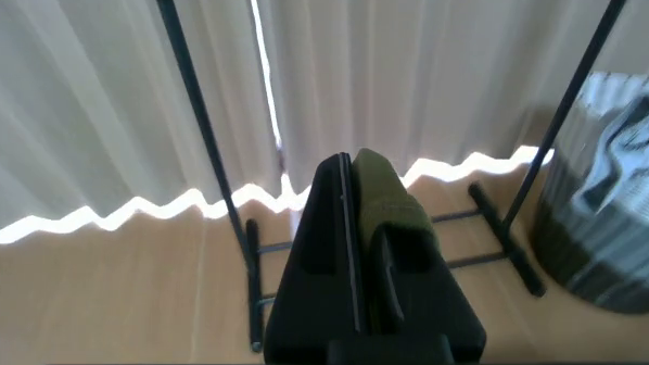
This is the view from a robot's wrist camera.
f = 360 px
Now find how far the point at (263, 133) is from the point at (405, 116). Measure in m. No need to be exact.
0.41

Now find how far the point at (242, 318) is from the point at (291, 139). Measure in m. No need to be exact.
0.51

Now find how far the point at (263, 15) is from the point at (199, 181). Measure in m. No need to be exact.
0.55

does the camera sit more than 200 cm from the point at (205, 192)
No

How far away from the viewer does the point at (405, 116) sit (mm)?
1021

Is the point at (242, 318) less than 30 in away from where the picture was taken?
No

